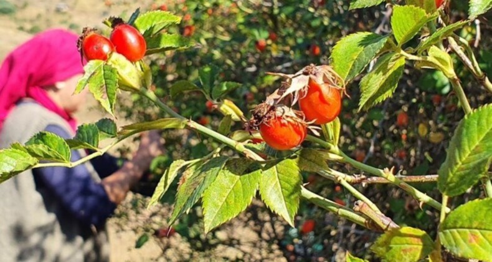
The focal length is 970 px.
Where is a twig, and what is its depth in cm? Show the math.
Pixel: (400, 177)
Edge pixels: (351, 180), (436, 178)
Size in the image = sqrt((436 - 351)**2 + (180 - 178)**2) = 85 px
Physical size ~ 3.1 cm
Depth = focal length * physical size / size in the image = 970 * 3.1 / 85 = 35.4 cm
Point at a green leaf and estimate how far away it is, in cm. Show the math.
Pixel: (230, 192)
Edge pixels: (205, 231), (253, 161)
Size in the image = sqrt((253 - 205)**2 + (231 - 161)**2) = 85 px
Physical size ~ 3.0 cm
Depth = focal length * physical size / size in the image = 970 * 3.0 / 85 = 34.2 cm
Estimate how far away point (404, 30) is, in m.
0.334
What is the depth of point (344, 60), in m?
0.339
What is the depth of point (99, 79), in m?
0.348
